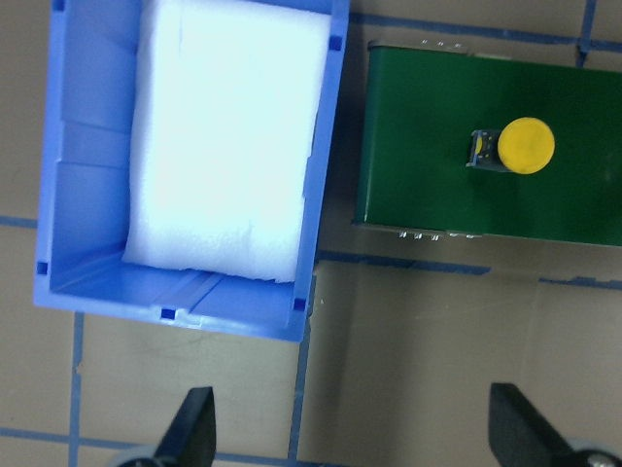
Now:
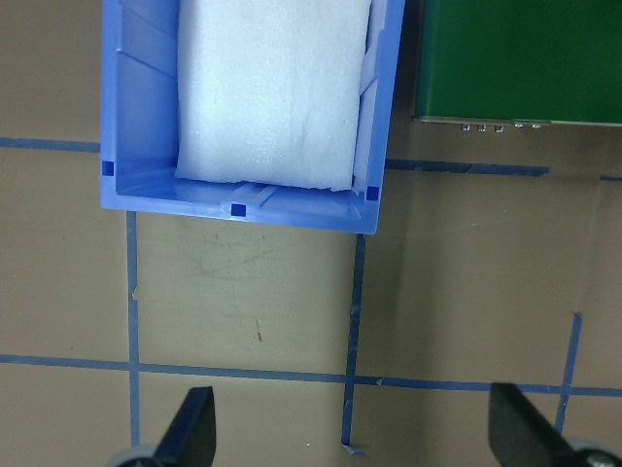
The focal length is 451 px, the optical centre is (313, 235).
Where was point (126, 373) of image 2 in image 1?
[66, 446]
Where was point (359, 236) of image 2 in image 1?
hidden
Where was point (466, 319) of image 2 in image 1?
[407, 410]
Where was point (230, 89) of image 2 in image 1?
[180, 181]
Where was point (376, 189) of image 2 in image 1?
[303, 301]
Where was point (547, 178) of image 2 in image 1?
[488, 277]
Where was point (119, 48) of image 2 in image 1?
[59, 158]
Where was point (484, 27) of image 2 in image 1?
[420, 145]
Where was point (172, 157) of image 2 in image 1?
[120, 241]
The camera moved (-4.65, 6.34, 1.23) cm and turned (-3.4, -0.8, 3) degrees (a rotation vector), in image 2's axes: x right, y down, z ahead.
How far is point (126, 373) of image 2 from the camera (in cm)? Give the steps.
In image 1: (66, 446)
Lens distortion: small
With the camera's turn undone = (66, 446) rotated by (3.4, 0.8, -3) degrees = (91, 425)
Shift in y = 425 − 373 = 52 px
Pixels from centre = 425 − 235 = 190 px
Depth = (focal length × move down − pixels from centre × move ahead) ÷ shift = (451 × 6.34 − 190 × 1.23) ÷ 52 = (2859.34 − 233.7) ÷ 52 = 2625.64 ÷ 52 = 50.5 cm
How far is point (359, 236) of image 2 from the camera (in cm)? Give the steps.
In image 1: hidden, so can't triangulate
Depth by eye ≈ 46.5 cm
